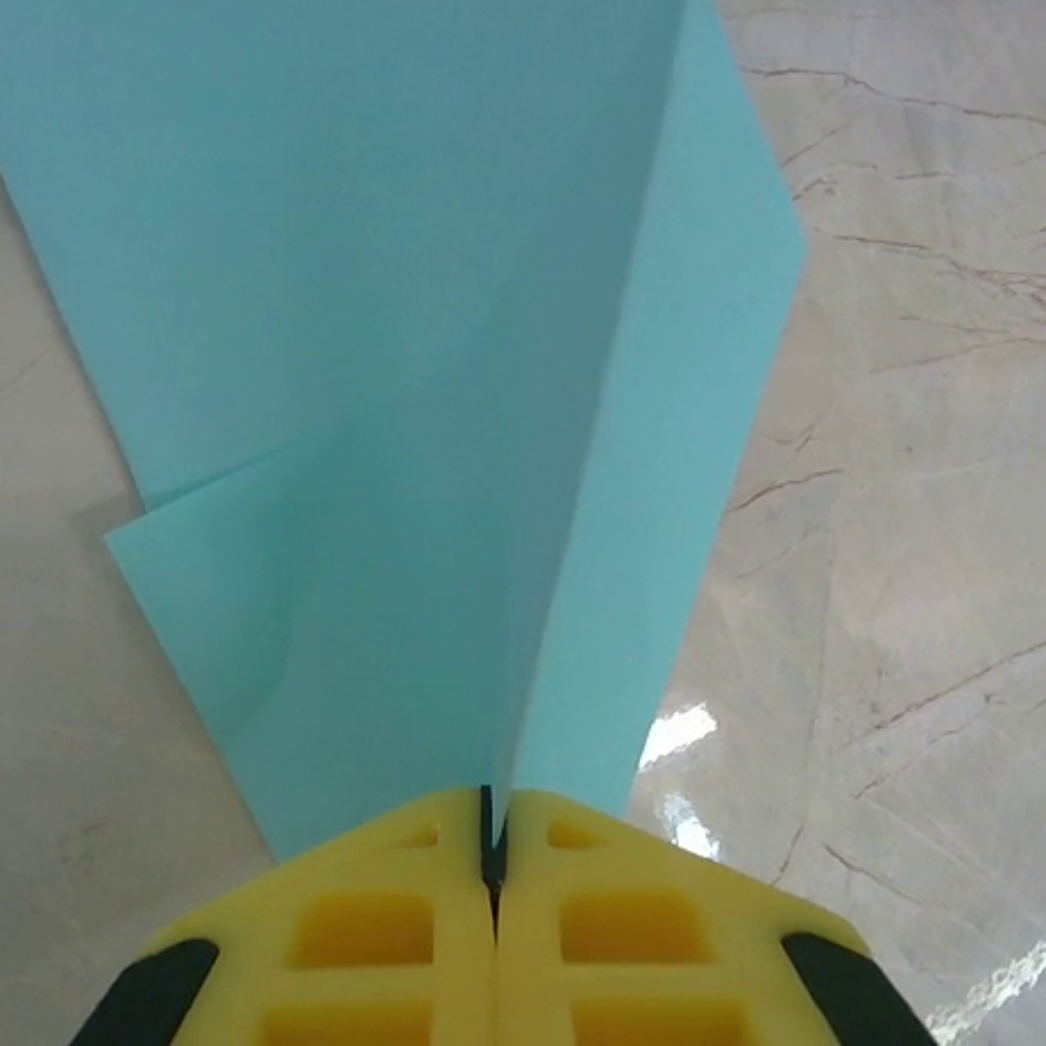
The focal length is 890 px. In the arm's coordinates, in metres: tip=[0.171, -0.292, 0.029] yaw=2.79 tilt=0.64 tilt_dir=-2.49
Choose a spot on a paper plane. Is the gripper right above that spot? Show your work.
Paper plane: pixel (436, 343)
Going straight down, the gripper lands at: (451, 808)
Error right in the picture: about -0.001 m
Error up in the picture: about 0.056 m
Picture right, in the arm's axes = (cos(yaw), sin(yaw)) = (cos(2.79), sin(2.79)) = (-0.939, 0.344)
Picture up, in the arm's axes = (-sin(yaw), cos(yaw)) = (-0.344, -0.939)
Move = error right * picture right + error up * picture up = -0.001 * (-0.939, 0.344) + 0.056 * (-0.344, -0.939) = (-0.018, -0.053) m
Target = tip + move = (0.171, -0.292) + (-0.018, -0.053) = (0.153, -0.345) m
Distance to move = sqrt((-0.018)^2 + (-0.053)^2) = 0.056 m
Lined up (within 0.02 m)? 0.056 >= 0.02, so no
